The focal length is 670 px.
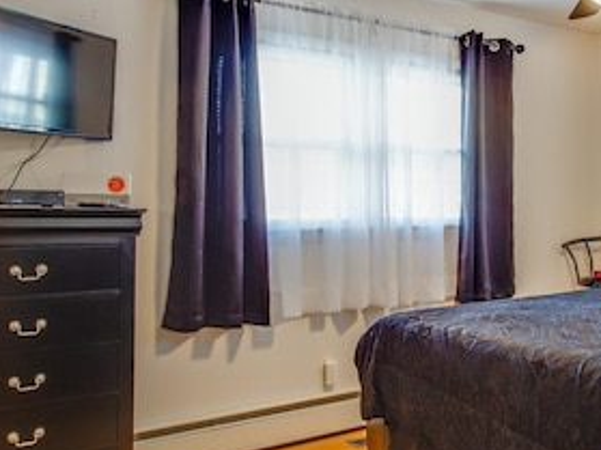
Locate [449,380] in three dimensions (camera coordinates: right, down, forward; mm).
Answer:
(528, 544, 2296)

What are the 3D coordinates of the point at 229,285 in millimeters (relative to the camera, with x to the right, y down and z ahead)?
(-322, 285, 3215)

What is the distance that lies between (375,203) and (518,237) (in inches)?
47.2

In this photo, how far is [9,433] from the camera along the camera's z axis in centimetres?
239

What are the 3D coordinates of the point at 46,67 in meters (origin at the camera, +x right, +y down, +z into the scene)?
(-1.00, -0.63, 2.80)

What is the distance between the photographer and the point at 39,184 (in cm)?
297

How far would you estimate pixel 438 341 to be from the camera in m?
2.38

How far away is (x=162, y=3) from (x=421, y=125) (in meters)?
1.54

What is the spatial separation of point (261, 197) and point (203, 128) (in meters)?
0.43

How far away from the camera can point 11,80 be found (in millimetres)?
2701

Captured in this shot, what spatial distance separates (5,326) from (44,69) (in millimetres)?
1049

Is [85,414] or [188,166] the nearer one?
[85,414]

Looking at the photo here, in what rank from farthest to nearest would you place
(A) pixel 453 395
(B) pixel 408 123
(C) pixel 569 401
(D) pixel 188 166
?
(B) pixel 408 123
(D) pixel 188 166
(A) pixel 453 395
(C) pixel 569 401

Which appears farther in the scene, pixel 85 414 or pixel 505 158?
pixel 505 158

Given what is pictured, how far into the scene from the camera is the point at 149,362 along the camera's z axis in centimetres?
318

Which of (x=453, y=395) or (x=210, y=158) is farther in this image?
(x=210, y=158)

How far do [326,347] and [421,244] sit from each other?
31.8 inches

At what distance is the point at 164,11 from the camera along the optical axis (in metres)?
3.21

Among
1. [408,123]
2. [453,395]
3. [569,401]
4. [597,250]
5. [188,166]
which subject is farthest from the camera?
[597,250]

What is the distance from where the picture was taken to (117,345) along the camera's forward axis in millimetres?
2560

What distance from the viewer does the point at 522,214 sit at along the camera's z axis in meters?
4.25

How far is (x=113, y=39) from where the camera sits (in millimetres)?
2982

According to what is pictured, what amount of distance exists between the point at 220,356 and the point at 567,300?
1688 millimetres
